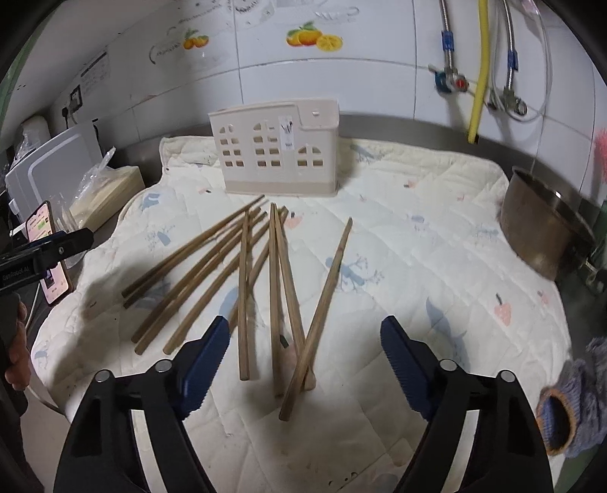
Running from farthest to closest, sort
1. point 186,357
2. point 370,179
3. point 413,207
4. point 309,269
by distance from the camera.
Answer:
point 370,179 > point 413,207 > point 309,269 > point 186,357

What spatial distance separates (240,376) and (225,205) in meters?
0.255

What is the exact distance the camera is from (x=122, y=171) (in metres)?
0.408

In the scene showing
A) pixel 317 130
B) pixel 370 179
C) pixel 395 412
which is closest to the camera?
pixel 395 412

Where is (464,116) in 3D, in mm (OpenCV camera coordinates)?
(292, -255, 288)

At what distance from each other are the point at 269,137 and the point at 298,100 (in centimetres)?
7.9

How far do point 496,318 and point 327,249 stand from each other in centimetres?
18.7

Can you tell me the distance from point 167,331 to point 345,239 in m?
0.199

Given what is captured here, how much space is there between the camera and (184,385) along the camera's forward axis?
0.062 metres

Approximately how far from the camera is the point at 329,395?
0.133 m

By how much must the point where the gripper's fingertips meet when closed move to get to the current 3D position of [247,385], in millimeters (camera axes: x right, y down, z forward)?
(-39, 51, 11)

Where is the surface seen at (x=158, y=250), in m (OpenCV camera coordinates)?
(-0.185, -0.009, 0.259)

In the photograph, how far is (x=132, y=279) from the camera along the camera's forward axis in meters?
0.223

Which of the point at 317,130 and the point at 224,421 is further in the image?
the point at 317,130

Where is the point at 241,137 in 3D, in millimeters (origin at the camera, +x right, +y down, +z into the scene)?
(-84, -166, 283)

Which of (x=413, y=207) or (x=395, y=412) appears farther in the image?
(x=413, y=207)

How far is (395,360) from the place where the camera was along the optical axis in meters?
0.088

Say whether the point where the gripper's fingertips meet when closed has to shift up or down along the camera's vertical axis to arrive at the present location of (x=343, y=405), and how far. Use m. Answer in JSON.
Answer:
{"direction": "down", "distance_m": 0.058}

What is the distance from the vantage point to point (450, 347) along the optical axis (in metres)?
0.145

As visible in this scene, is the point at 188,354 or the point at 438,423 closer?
the point at 438,423

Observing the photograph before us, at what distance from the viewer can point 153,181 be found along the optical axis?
483mm

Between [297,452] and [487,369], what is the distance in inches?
5.97

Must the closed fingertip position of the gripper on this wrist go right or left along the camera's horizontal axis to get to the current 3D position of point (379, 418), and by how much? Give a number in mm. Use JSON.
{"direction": "right", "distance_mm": 48}

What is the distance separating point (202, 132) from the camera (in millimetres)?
384

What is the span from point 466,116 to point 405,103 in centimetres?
12.1

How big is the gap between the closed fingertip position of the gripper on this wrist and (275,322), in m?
0.053

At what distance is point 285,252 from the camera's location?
0.235 meters
